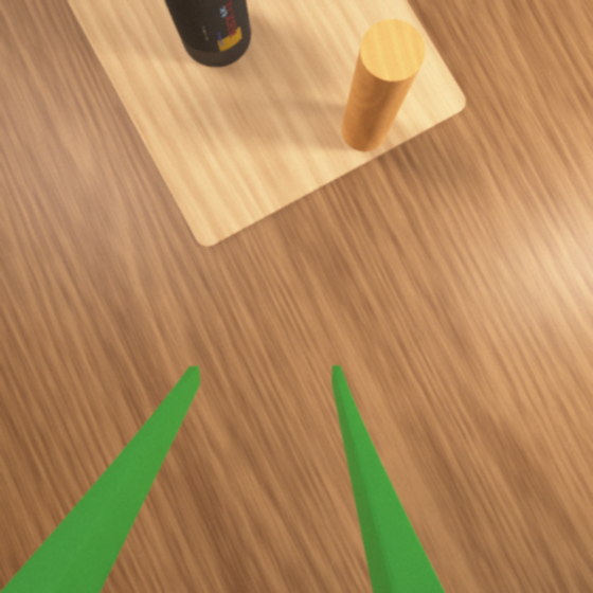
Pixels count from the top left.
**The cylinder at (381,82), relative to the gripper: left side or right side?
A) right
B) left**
A)

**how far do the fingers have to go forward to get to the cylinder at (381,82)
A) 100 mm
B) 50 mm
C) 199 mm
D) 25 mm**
A)

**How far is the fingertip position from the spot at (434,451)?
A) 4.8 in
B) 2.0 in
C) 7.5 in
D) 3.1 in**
C)

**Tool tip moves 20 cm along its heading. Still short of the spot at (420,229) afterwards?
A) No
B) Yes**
A)

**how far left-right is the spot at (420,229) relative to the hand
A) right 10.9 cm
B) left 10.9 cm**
A)

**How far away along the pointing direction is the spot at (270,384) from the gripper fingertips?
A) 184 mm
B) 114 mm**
B)

